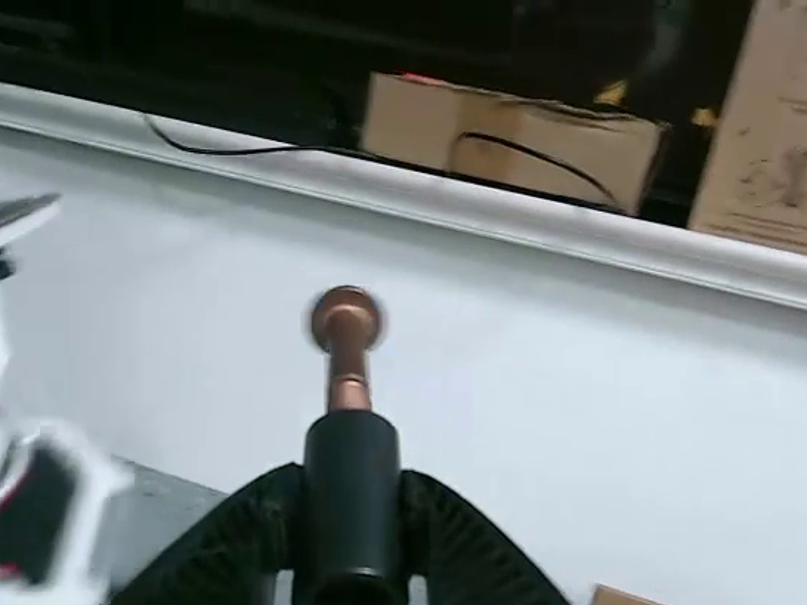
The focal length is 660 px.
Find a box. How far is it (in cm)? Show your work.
Position in the image: (419, 119)
Opposite edges: (369, 105), (655, 169)
Size in pixels = √((655 − 369)² + (169 − 105)²) = 293 px
Actual size ≈ 18.9 cm
Distance = focal length × actual size / size in pixels = 660 × 18.9 / 293 = 42.6 cm
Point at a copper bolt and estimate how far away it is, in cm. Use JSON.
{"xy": [346, 317], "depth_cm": 14.5}
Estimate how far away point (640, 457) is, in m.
0.45
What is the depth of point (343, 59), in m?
0.45
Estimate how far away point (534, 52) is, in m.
0.42
